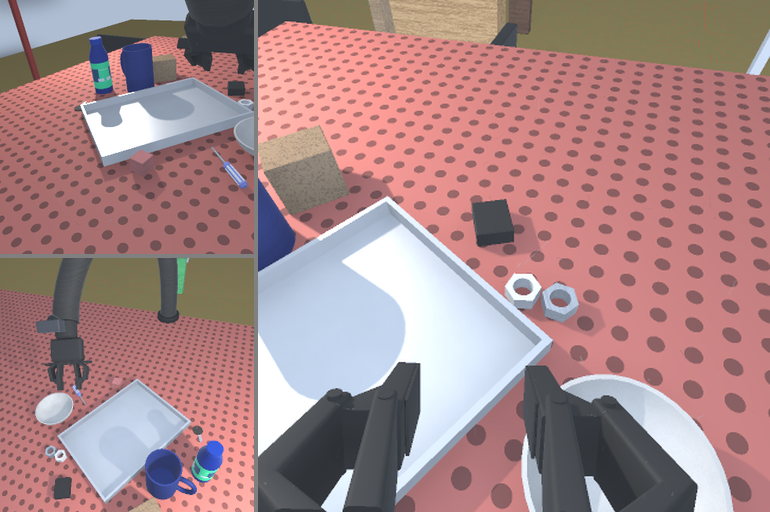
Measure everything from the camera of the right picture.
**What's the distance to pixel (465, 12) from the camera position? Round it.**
~2.04 m.

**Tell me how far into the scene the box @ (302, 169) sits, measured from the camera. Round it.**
~0.33 m.

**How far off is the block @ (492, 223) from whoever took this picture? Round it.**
~0.34 m.

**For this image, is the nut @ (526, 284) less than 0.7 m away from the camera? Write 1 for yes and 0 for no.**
1

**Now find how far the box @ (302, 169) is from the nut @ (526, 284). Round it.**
~0.24 m.

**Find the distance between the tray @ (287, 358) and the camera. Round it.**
~0.26 m.

